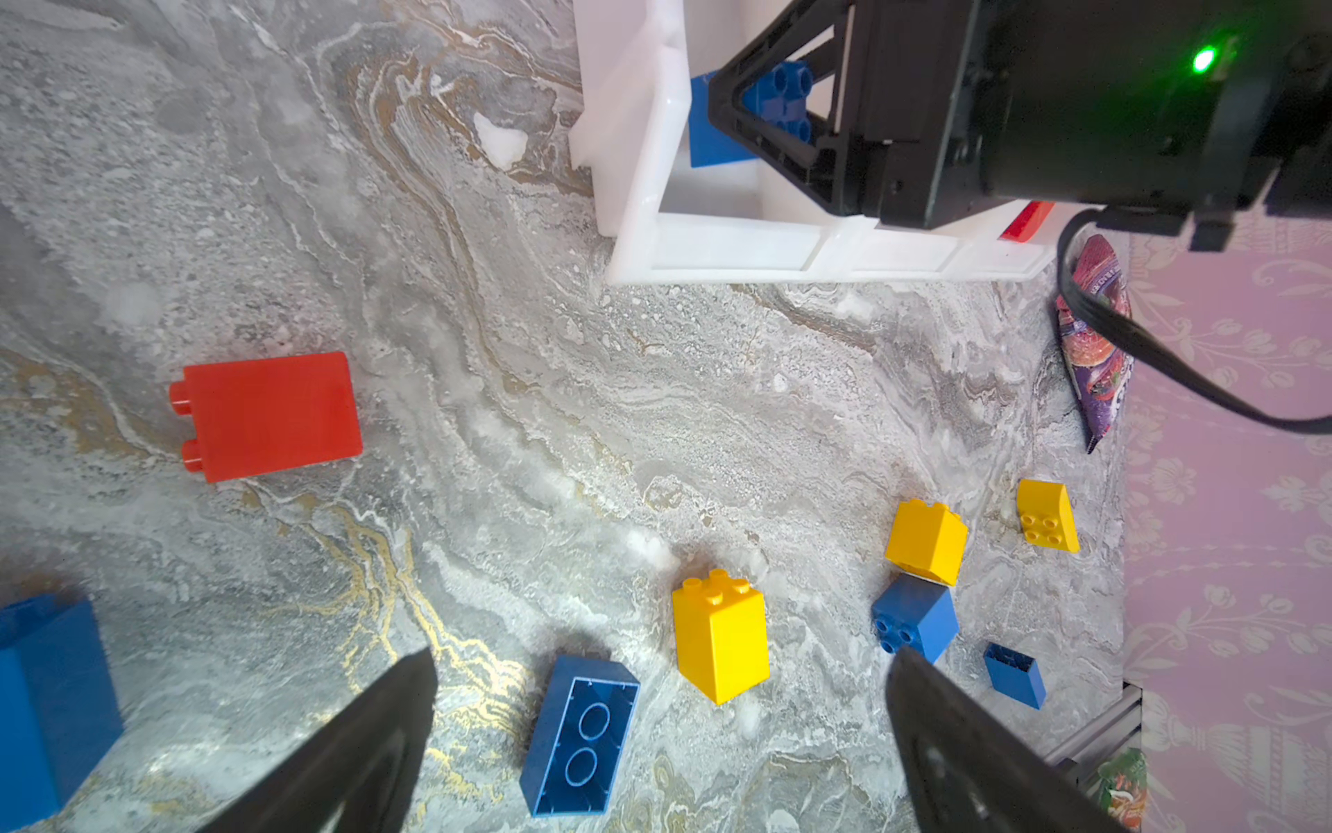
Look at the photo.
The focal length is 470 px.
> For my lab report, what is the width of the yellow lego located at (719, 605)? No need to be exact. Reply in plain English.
Somewhere near 0.04 meters.
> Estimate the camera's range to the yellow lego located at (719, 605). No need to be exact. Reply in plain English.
0.21 meters.
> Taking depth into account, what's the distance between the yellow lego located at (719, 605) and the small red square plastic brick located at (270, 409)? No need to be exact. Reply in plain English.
About 0.18 meters.
